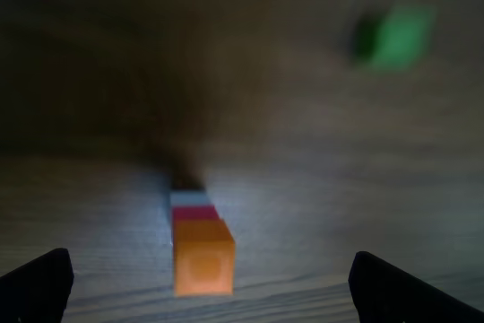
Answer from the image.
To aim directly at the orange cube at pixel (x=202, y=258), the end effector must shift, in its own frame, down.
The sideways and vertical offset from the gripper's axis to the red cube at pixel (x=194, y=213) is 0.9 cm left and 2.5 cm down.
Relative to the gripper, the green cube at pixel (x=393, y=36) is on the right.
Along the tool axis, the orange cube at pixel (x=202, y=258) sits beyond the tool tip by 2.6 cm.
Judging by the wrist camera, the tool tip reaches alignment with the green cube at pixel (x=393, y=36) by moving up.
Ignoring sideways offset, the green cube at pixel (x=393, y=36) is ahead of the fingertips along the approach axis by 12.8 cm.
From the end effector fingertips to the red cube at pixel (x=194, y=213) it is 7.0 cm.
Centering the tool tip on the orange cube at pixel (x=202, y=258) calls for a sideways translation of 0.4 cm left.
